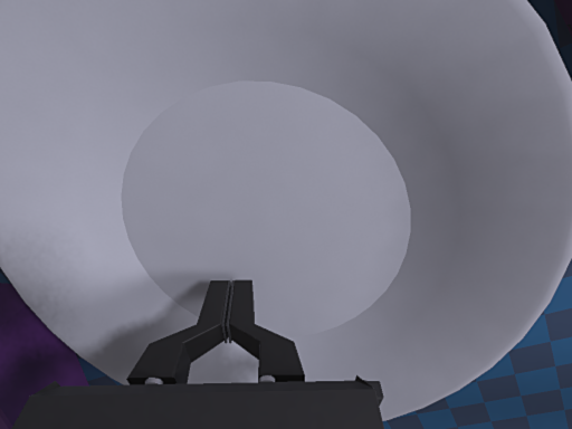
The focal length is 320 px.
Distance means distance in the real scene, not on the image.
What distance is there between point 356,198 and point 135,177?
89 mm

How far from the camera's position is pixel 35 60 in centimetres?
9.7

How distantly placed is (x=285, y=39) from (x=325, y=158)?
0.135ft

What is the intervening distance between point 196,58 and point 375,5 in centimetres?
5.6

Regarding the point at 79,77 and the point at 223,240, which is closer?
the point at 79,77

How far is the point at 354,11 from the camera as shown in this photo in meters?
0.09

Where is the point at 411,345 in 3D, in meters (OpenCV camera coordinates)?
(0.056, 0.059, 0.143)

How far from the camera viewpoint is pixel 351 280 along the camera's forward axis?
0.14 metres

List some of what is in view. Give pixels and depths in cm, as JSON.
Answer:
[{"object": "plate", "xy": [288, 180], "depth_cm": 12.3}]

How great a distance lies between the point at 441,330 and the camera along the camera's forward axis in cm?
13.5

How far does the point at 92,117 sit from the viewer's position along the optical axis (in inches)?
4.46

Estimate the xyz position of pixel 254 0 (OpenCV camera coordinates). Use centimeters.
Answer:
(-0.9, -6.0, 8.9)

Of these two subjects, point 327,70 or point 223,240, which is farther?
point 223,240

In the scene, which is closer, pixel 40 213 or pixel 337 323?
pixel 40 213

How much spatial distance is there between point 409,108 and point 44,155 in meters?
0.13

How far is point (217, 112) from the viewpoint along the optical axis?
11.4 cm

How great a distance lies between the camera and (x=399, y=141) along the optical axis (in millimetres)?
110

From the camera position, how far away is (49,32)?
0.09m
